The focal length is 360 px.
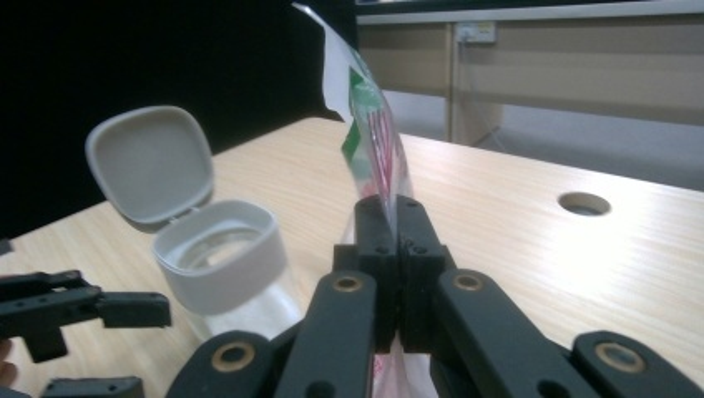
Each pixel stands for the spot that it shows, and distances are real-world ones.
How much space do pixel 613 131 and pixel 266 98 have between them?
1.724m

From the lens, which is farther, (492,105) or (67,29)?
(492,105)

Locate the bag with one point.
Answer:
(371,125)

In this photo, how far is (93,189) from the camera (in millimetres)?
705

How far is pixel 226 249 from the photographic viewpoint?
0.887ft

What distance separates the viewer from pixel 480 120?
1.949 m

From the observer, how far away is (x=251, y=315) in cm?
24.1

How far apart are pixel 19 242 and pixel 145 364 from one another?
33.5 cm

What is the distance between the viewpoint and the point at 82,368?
280 mm

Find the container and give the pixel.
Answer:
(221,259)

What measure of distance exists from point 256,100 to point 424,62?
110.5 cm

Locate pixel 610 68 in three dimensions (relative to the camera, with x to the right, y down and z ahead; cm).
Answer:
(89.5, -45.2, 123.9)

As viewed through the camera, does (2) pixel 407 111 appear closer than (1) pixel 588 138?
No

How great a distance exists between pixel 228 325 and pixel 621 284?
0.991ft

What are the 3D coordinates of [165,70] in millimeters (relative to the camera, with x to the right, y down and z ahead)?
(-383, -265, 739)

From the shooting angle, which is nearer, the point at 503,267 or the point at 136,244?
the point at 503,267

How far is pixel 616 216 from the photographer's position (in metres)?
0.364

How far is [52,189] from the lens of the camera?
0.659 metres

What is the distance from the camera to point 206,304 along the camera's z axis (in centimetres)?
21.7
